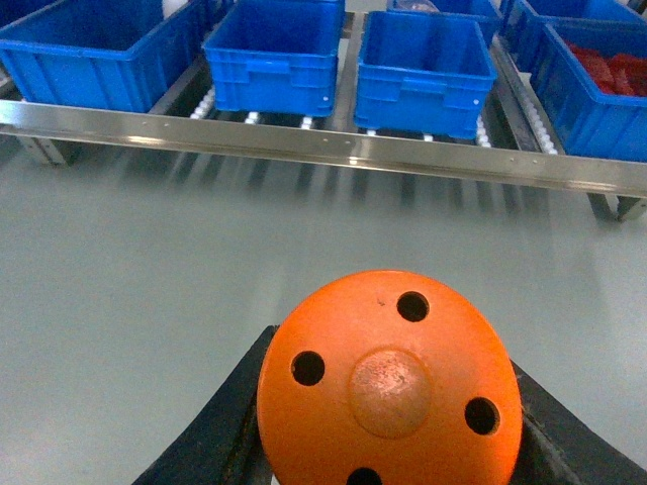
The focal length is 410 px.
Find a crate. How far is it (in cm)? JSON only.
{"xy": [432, 88], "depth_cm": 94.5}
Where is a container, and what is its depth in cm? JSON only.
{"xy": [281, 73], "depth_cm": 98.5}
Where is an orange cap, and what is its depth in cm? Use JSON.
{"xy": [387, 384], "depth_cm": 6.7}
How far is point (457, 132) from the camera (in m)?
1.04
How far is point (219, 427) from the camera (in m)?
0.06
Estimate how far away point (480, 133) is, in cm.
107.6
